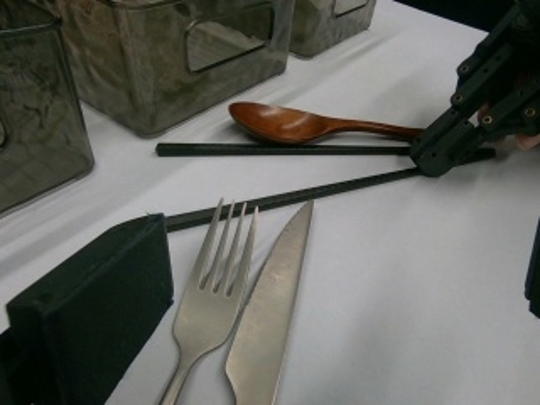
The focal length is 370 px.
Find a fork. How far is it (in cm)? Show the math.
Pixel: (210, 304)
Edge pixels: (182, 296), (236, 315)
Apparent span = √((236 - 182)² + (315 - 296)²) = 57 px
Actual span ≈ 2.4 cm
Distance = focal length × actual span / apparent span = 370 × 2.4 / 57 = 15.6 cm
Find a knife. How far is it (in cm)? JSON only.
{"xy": [253, 360], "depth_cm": 13.9}
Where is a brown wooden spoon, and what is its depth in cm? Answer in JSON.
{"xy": [279, 124], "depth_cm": 23.4}
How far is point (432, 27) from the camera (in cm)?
47.5
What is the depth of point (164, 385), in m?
0.129
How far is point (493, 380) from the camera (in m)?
0.153
